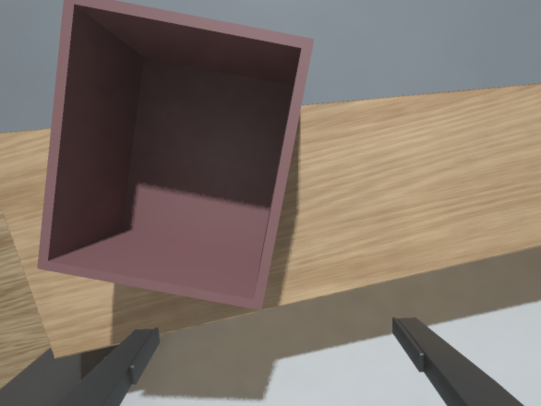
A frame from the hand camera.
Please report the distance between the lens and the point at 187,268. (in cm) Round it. 20
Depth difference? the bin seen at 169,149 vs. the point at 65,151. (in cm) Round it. 8
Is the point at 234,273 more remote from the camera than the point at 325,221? no
